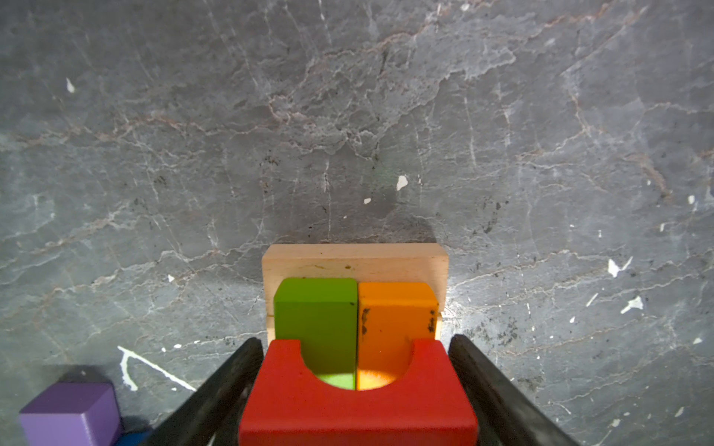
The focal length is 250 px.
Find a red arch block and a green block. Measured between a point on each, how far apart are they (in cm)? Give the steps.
Red arch block: pixel (357, 405), depth ≈ 6.7 cm
Green block: pixel (314, 312), depth ≈ 8.7 cm
Gap in the image plane ≈ 2.1 cm
Depth gap = 8.7 − 6.7 = 2.0 cm
Straight-line distance = √(gap in the image plane² + depth gap²) = √(2.1² + 2.0²) = 2.9 cm
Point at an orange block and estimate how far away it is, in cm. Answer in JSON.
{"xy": [398, 312], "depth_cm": 8.9}
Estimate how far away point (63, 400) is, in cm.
11.8
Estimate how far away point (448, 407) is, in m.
0.067
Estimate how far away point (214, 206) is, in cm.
10.7
